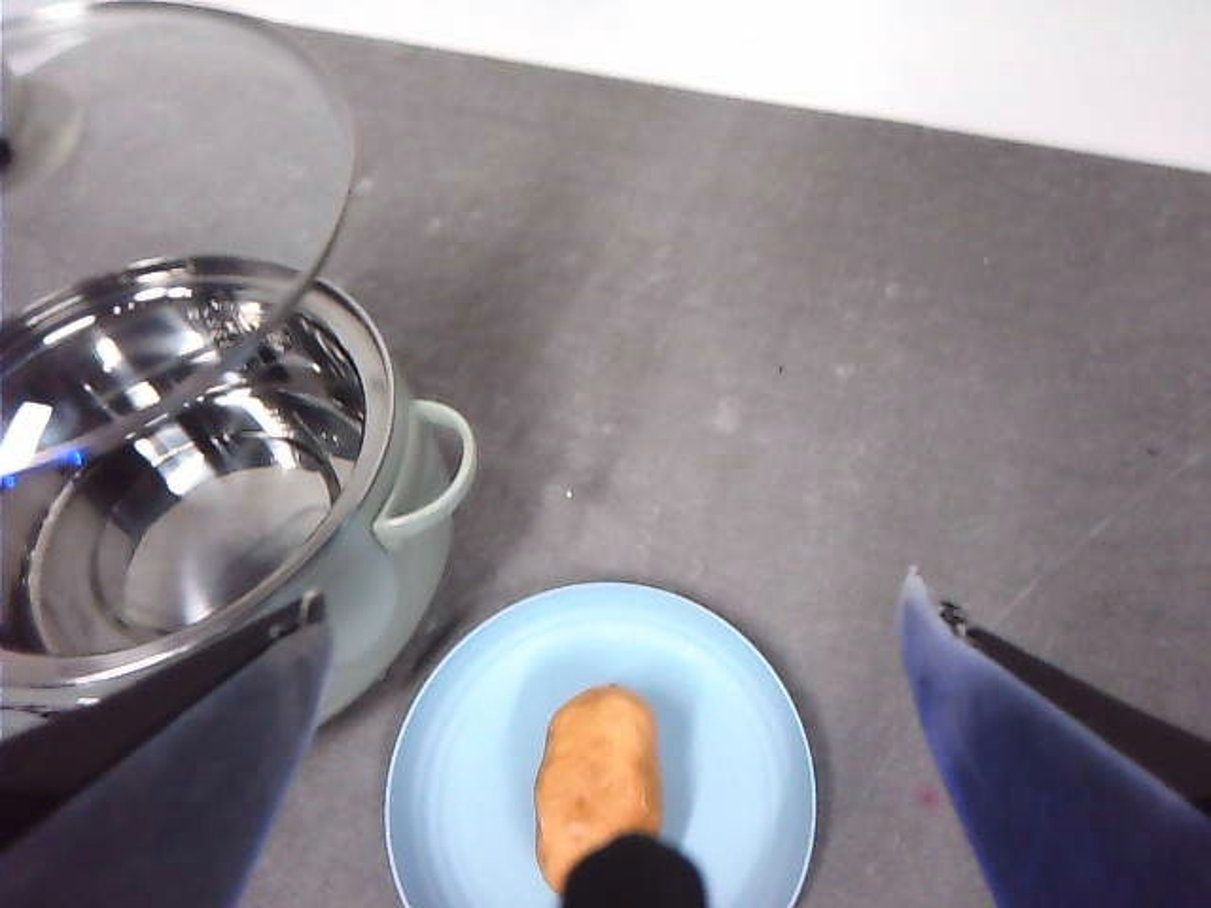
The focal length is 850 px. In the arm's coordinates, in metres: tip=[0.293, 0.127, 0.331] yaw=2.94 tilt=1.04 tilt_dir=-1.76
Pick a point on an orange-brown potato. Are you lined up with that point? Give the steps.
Orange-brown potato: pixel (598, 774)
Where the gripper would land if lowered vertically: below the picture
Error right in the picture ≈ -0.013 m
Error up in the picture ≈ 0.058 m
Picture right, in the arm's axes = (cos(yaw), sin(yaw)) = (cos(2.94), sin(2.94)) = (-0.980, 0.200)
Picture up, in the arm's axes = (-sin(yaw), cos(yaw)) = (-0.200, -0.980)
Move = error right × picture right + error up × picture up = -0.013 × (-0.980, 0.200) + 0.058 × (-0.200, -0.980) = (0.001, -0.059) m
Target = tip + move = (0.293, 0.127) + (0.001, -0.059) = (0.294, 0.068) m
Distance to move = √(0.001² + (-0.059)²) = 0.059 m
Lined up (within 0.02 m)? 0.059 ≥ 0.02, so no
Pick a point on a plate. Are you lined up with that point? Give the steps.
Plate: pixel (738, 774)
Where the gripper would land if lowered vertically: below the picture
Error right in the picture ≈ 0.054 m
Error up in the picture ≈ 0.074 m
Picture right, in the arm's axes = (cos(yaw), sin(yaw)) = (cos(2.94), sin(2.94)) = (-0.980, 0.200)
Picture up, in the arm's axes = (-sin(yaw), cos(yaw)) = (-0.200, -0.980)
Move = error right × picture right + error up × picture up = 0.054 × (-0.980, 0.200) + 0.074 × (-0.200, -0.980) = (-0.068, -0.062) m
Target = tip + move = (0.293, 0.127) + (-0.068, -0.062) = (0.225, 0.065) m
Distance to move = √((-0.068)² + (-0.062)²) = 0.092 m
Lined up (within 0.02 m)? 0.092 ≥ 0.02, so no
